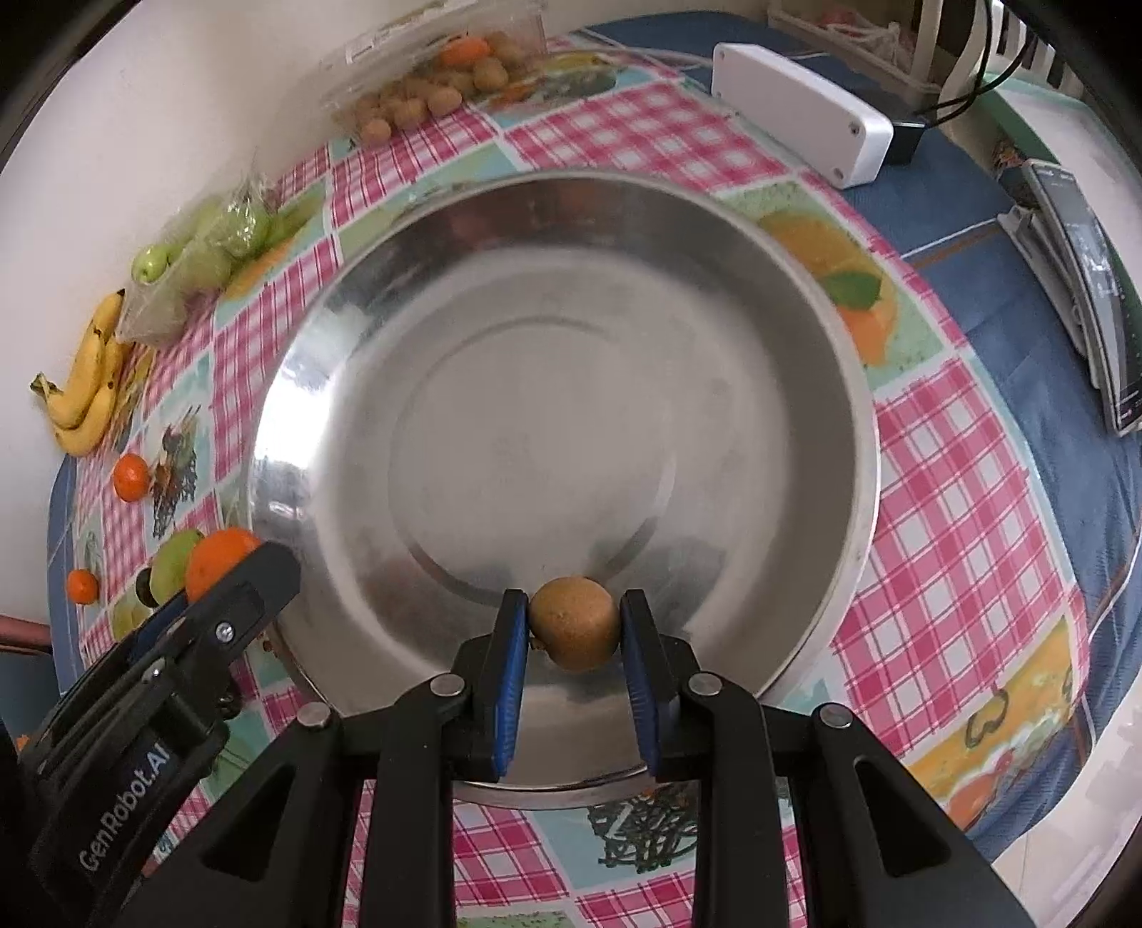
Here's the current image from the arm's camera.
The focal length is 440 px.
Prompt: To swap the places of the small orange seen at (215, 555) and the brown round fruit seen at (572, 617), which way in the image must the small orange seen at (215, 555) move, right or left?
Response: right

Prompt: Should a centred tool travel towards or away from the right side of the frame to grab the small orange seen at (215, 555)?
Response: away from

